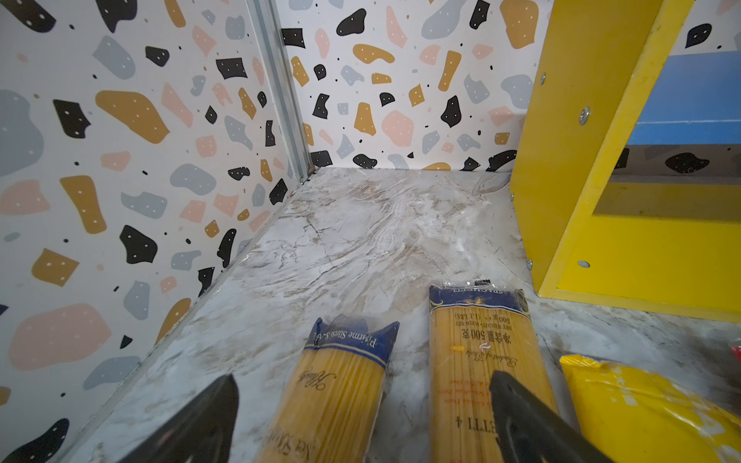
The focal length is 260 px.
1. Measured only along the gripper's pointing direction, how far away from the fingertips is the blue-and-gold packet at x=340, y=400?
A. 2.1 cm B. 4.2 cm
B
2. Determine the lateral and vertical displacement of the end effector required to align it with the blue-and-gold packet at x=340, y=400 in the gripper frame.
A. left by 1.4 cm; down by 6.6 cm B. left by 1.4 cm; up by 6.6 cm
A
